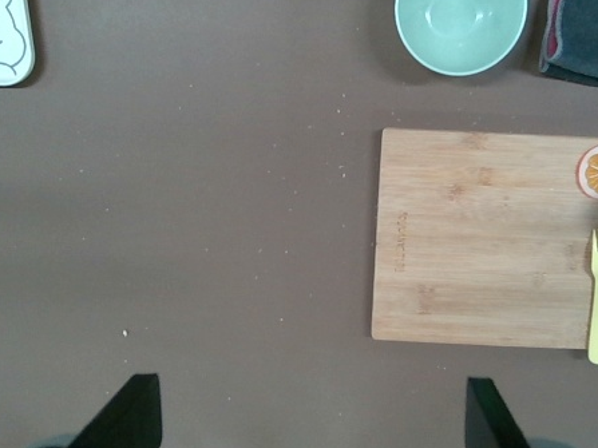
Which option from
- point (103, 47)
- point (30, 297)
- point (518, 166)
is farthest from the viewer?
point (30, 297)

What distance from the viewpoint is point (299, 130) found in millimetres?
549

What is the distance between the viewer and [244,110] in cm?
55.2

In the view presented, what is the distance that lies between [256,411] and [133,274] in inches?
8.69

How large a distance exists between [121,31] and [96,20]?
0.088 feet

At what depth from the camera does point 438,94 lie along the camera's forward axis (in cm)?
52.0

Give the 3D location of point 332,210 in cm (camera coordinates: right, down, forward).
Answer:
(3.7, -1.5, 56.7)

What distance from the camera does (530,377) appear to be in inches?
23.17

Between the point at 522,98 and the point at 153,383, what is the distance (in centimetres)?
48.0

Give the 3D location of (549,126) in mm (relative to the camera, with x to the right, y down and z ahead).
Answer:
(261, -102, 513)

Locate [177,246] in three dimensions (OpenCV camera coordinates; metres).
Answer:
(-0.136, 0.025, 0.603)

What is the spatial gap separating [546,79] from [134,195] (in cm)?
45.9

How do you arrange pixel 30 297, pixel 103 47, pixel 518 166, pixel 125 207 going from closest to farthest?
pixel 518 166 < pixel 103 47 < pixel 125 207 < pixel 30 297

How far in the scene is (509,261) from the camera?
54.2 cm

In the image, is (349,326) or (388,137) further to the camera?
(349,326)

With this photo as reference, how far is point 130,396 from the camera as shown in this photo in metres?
0.14

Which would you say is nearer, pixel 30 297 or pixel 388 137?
pixel 388 137

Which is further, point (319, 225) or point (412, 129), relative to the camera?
point (319, 225)

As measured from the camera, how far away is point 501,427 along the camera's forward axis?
0.12 metres

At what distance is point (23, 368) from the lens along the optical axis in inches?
26.37

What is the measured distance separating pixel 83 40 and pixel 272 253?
0.983 ft

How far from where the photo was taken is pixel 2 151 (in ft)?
1.97

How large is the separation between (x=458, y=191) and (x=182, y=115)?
0.995 ft
